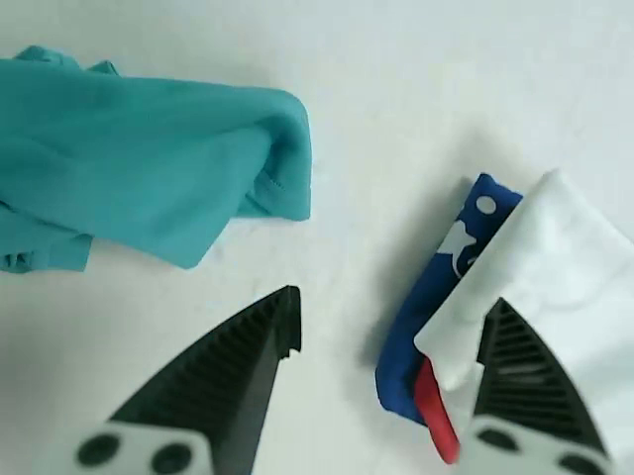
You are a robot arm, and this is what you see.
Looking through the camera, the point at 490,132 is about 0.271 metres away.
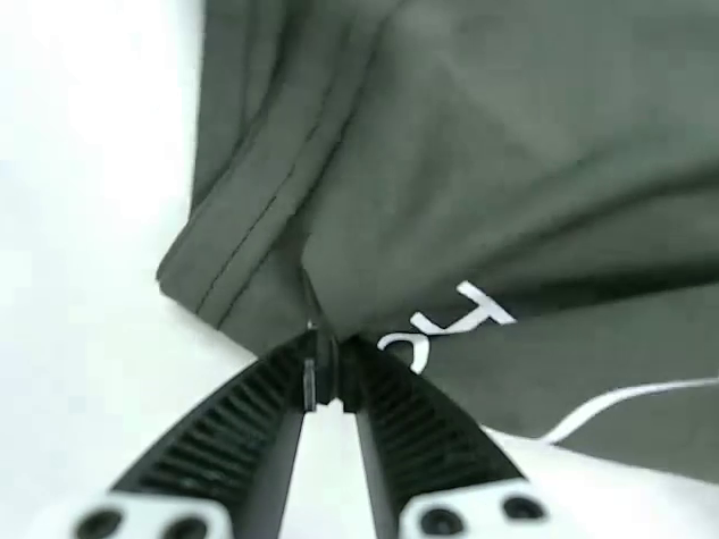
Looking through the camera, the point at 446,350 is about 0.147 metres away.
